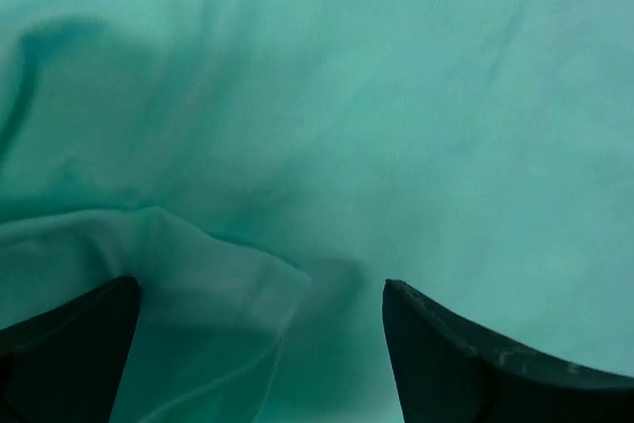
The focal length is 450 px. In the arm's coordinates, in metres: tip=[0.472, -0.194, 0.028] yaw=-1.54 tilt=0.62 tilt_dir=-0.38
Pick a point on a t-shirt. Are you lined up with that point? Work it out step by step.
T-shirt: at (202, 268)
Where the gripper would land if lowered vertically: (253, 282)
Error right in the picture ~ -0.017 m
Error up in the picture ~ 0.007 m
Picture right, in the arm's axes = (cos(yaw), sin(yaw)) = (cos(-1.54), sin(-1.54)) = (0.031, -1.000)
Picture up, in the arm's axes = (-sin(yaw), cos(yaw)) = (1.000, 0.031)
Move = error right * picture right + error up * picture up = -0.017 * (0.031, -1.000) + 0.007 * (1.000, 0.031) = (0.006, 0.017) m
Goal = tip + move = (0.472, -0.194) + (0.006, 0.017) = (0.478, -0.177) m
Distance to move = sqrt(0.006**2 + 0.017**2) = 0.018 m
Lined up (within 0.02 m)? 0.018 < 0.02, so yes
